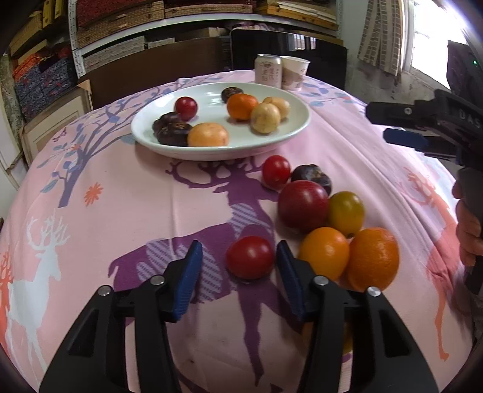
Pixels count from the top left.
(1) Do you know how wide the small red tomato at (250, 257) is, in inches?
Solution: 1.3
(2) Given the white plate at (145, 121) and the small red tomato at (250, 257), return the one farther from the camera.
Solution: white plate
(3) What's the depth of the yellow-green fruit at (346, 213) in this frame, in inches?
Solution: 4.7
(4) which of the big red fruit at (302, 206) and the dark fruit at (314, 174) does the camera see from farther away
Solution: dark fruit
